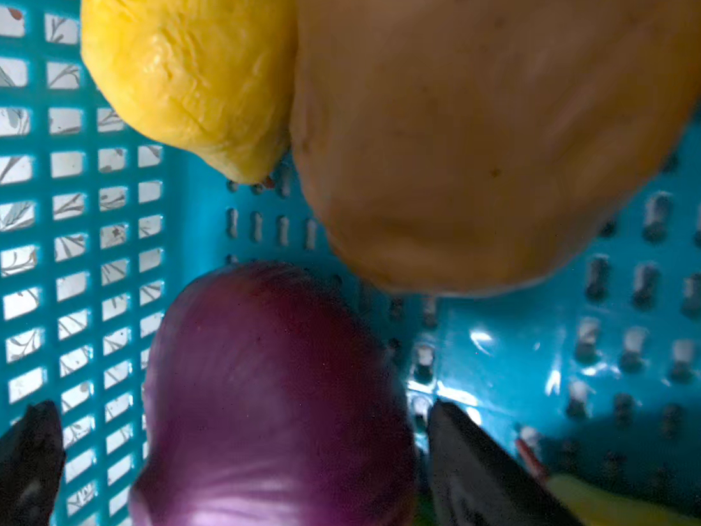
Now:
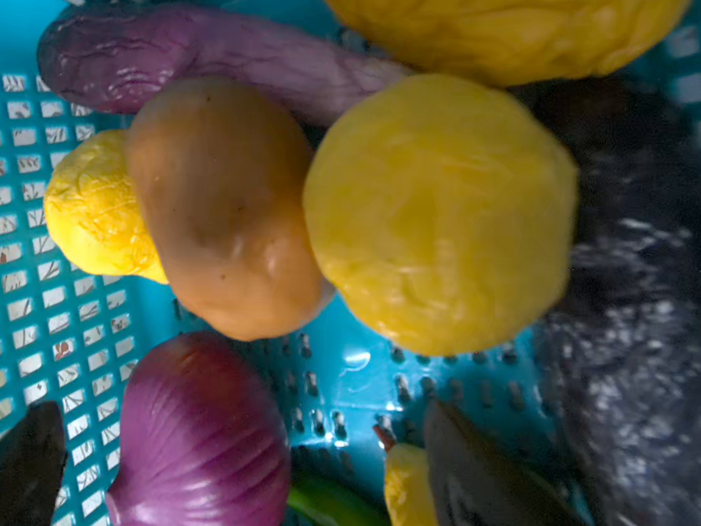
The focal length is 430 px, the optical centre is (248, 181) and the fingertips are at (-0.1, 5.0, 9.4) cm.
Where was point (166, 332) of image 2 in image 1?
[207, 254]
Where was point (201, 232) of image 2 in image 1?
[517, 60]
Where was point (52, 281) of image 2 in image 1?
[67, 139]
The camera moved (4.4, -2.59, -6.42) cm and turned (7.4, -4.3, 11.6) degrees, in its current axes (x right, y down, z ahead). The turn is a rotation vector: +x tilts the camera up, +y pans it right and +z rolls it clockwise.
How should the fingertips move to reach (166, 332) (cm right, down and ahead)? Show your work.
In image 1: (207, 254)
Lens distortion: small
With the camera's turn undone = (207, 254) rotated by (-7.4, 4.3, -11.6) degrees = (260, 316)
Parallax in x = 260 − 166 = 94 px
Pixels from centre = 260 − 248 = 12 px
Depth = (focal length × move right − pixels from centre × move ahead) / parallax = (430 × 4.4 − 12 × (-6.42)) / 94 = (1892 − (-77.04)) / 94 = 1969.04 / 94 = 20.9 cm
Right of the camera ≈ -4.0 cm
Down from the camera ≈ 6.9 cm
Offset = (right, down, depth) − fingertips = (-4.0, 6.9, 20.9) − (-0.1, 5.0, 9.4) = (-3.9, 1.9, 11.5) cm
Would closing now pinch that exact spot? no
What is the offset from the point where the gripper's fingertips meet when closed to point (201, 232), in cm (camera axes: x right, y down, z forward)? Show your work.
In image 1: (517, 60)
Lens distortion: small
With the camera's turn undone = (517, 60) rotated by (-7.4, 4.3, -11.6) degrees = (528, 59)
Parallax in x = 528 − 201 = 327 px
Pixels from centre = 528 − 248 = 280 px
Depth = (focal length × move right − pixels from centre × move ahead) / parallax = (430 × 4.4 − 280 × (-6.42)) / 327 = (1892 − (-1797.6)) / 327 = 3689.6 / 327 = 11.3 cm
Right of the camera = (x − centre x) × depth / focal length = (201 − 248) × 11.3 / 430 = -1.2 cm
Down from the camera = (y − centre y) × depth / focal length = (232 − 181) × 11.3 / 430 = 1.3 cm
Offset = (right, down, depth) − fingertips = (-1.2, 1.3, 11.3) − (-0.1, 5.0, 9.4) = (-1.1, -3.7, 1.9) cm
Would closing now pinch that exact spot? no
